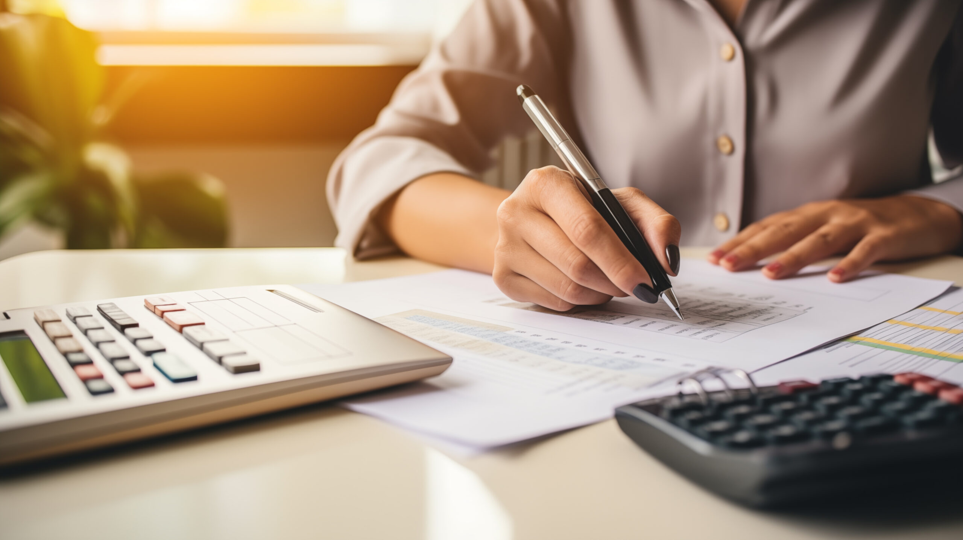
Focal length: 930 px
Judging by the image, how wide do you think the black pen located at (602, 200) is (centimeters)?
1.1
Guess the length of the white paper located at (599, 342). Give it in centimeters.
27.1
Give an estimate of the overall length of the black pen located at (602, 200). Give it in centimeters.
13.9
